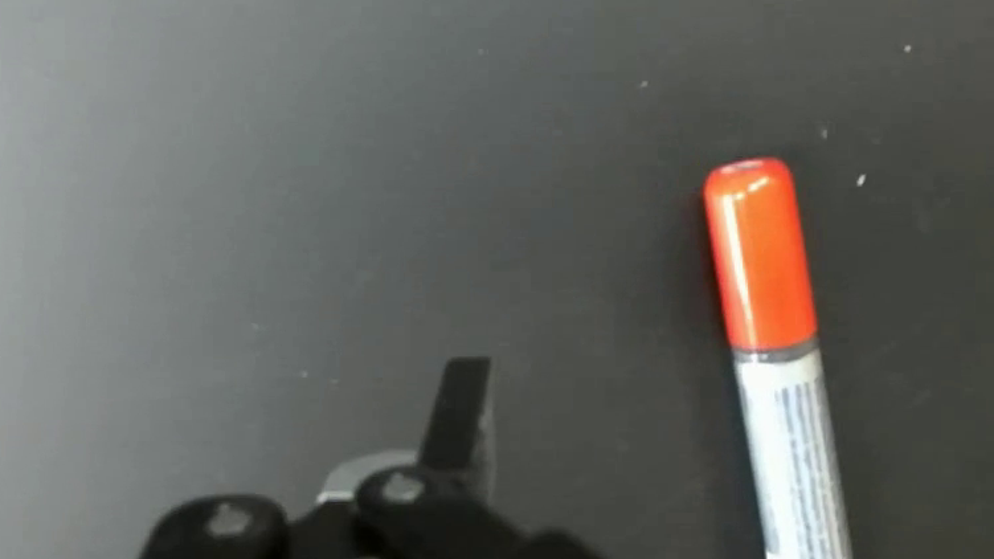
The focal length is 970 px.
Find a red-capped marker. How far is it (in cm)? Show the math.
Location: (747, 191)
Edge pixels: (740, 392), (822, 378)
Span in the image = √((822 − 740)² + (392 − 378)²) = 83 px
True span ≈ 1.7 cm
Depth = focal length × true span / span in the image = 970 × 1.7 / 83 = 19.9 cm
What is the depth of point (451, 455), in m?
0.126
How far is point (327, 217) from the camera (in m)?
0.197
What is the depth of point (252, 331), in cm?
20.1
